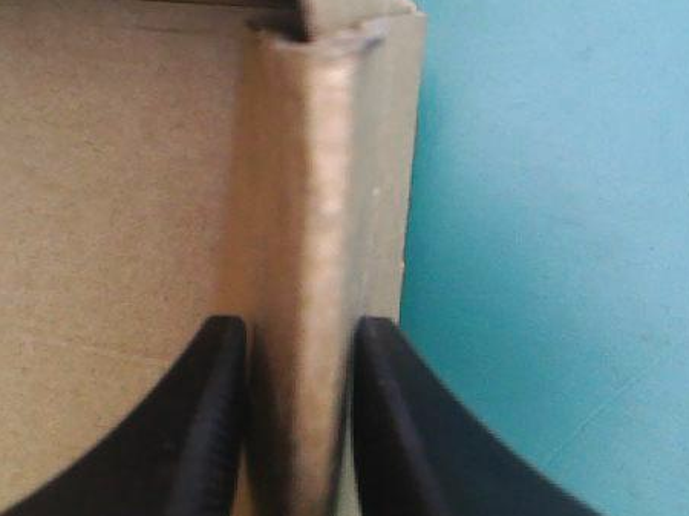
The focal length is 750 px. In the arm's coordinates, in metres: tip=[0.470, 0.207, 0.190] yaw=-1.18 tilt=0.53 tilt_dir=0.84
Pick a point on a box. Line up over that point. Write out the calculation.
Box: pixel (75, 153)
Spot straight below the gripper: (299, 371)
Gap right in the picture ≈ -0.079 m
Gap up in the picture ≈ 0.045 m
Picture right, in the arm's axes = (cos(yaw), sin(yaw)) = (cos(-1.18), sin(-1.18)) = (0.381, -0.925)
Picture up, in the arm's axes = (-sin(yaw), cos(yaw)) = (0.925, 0.381)
Move = gap right × picture right + gap up × picture up = -0.079 × (0.381, -0.925) + 0.045 × (0.925, 0.381) = (0.012, 0.090) m
Goal = tip + move = (0.470, 0.207) + (0.012, 0.090) = (0.482, 0.297) m
Distance to move = √(0.012² + 0.090²) = 0.091 m
Lined up to begin with (within 0.02 m)? 0.091 ≥ 0.02, so no
